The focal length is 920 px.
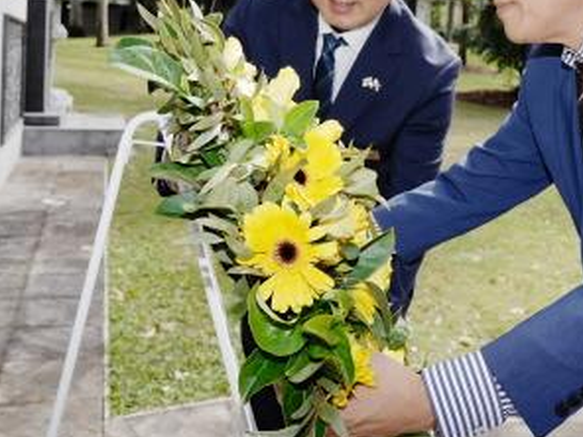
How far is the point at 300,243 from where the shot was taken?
162cm

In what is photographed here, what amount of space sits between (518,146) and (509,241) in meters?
6.34

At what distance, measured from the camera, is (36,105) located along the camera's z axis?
1289 centimetres

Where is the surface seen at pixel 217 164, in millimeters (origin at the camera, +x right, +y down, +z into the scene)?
(-146, -108, 1823)

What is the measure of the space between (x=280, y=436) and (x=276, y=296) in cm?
25

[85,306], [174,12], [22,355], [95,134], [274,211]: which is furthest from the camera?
[95,134]

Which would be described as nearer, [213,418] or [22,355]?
[213,418]

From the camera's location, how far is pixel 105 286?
6533 mm

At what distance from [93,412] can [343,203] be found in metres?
2.99

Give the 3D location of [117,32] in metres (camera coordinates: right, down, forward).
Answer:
(-9.55, -10.20, 49.99)

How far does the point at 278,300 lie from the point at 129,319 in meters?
4.34

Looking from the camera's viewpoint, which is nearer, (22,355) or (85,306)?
(85,306)

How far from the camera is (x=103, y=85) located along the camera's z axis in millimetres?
20596

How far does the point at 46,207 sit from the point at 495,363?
801 cm

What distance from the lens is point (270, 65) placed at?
2990 millimetres

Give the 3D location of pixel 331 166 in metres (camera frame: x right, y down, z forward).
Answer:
(0.08, -0.10, 1.77)

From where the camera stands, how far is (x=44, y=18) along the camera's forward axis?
43.2ft

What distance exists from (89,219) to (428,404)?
24.3 feet

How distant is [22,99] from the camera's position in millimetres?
12692

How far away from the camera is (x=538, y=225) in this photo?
9.24m

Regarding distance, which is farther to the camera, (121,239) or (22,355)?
(121,239)

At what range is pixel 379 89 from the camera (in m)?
2.97

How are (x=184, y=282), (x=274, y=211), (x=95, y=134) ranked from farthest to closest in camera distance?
(x=95, y=134), (x=184, y=282), (x=274, y=211)
